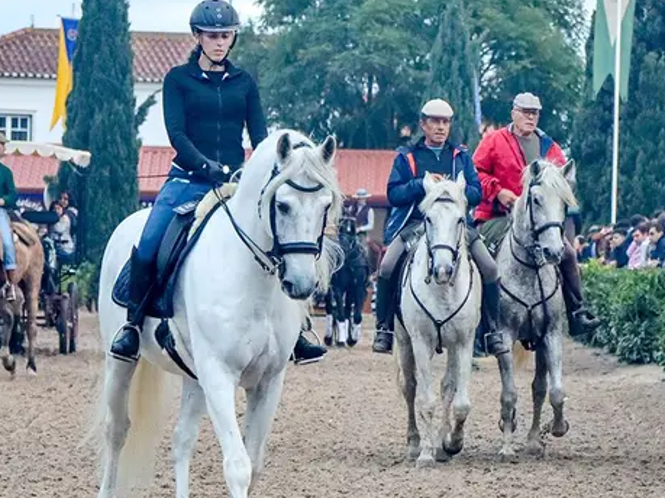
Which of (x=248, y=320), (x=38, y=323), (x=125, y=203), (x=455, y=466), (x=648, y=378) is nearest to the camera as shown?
(x=248, y=320)

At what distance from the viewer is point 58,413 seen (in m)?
16.9

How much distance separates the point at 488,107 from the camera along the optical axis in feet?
245

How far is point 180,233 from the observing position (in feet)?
30.7

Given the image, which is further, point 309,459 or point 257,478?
point 309,459

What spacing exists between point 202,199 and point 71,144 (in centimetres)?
3627

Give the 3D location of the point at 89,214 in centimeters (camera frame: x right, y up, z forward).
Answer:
(-579, 81, 4438)

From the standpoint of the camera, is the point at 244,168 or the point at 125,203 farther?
the point at 125,203

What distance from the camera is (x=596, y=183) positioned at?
4532 cm

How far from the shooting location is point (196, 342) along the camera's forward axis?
29.1 ft

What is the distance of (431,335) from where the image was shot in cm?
1327

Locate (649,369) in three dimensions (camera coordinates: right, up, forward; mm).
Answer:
(3824, -1459, 22153)

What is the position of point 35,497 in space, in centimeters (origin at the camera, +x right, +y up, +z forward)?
(-181, -152, 1139)

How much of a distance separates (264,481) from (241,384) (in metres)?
3.37

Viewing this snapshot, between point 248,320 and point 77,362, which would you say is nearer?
point 248,320

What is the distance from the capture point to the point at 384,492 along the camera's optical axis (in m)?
11.7

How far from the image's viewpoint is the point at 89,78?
148 feet

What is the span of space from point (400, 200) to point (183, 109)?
3.96m

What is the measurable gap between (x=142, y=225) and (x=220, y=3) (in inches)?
50.5

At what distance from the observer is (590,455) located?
551 inches

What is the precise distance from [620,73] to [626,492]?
23391mm

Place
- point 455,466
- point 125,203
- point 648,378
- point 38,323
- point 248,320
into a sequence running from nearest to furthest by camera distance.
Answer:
1. point 248,320
2. point 455,466
3. point 648,378
4. point 38,323
5. point 125,203

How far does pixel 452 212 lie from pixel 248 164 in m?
3.82
